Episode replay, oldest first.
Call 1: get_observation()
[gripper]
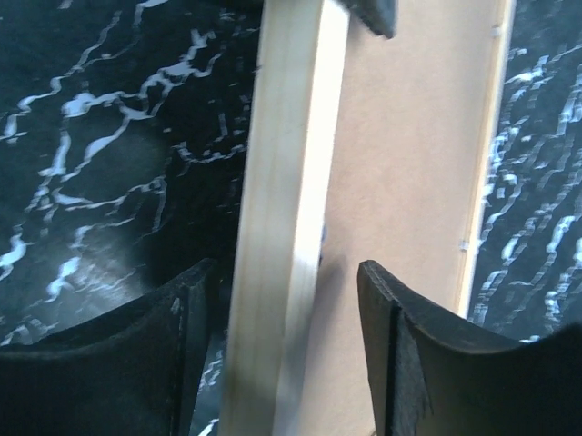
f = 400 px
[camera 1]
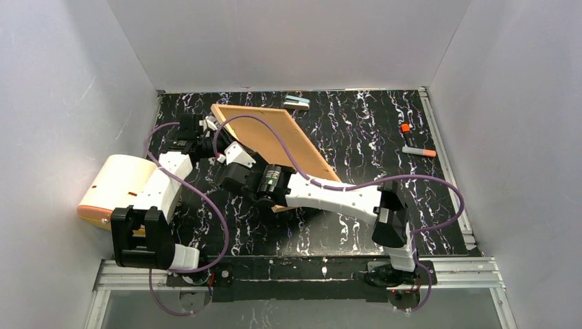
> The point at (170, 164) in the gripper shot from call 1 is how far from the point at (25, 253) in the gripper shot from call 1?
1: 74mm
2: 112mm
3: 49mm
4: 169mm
2
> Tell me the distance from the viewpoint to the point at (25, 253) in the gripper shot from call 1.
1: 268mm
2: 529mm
1
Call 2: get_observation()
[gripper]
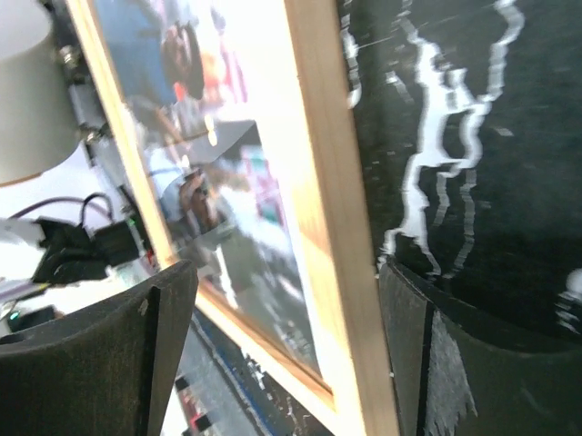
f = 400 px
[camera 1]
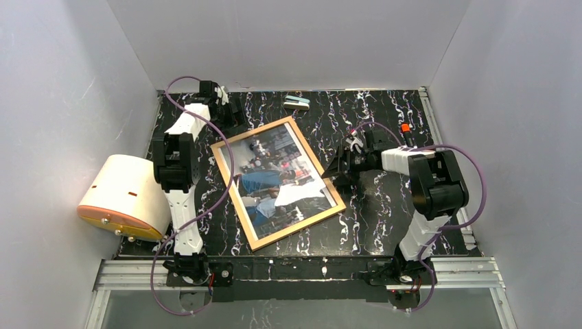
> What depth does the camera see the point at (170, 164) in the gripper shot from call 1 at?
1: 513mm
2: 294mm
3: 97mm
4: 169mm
2
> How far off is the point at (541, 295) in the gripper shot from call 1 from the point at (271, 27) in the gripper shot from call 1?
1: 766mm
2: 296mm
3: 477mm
3
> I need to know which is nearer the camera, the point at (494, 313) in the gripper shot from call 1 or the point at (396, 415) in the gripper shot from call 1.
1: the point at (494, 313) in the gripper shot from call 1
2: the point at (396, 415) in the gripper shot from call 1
2
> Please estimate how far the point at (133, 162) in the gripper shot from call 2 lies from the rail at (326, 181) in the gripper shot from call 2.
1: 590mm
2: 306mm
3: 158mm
2
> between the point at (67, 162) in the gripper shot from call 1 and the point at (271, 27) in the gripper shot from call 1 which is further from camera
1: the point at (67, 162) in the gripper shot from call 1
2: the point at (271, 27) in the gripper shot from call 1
1
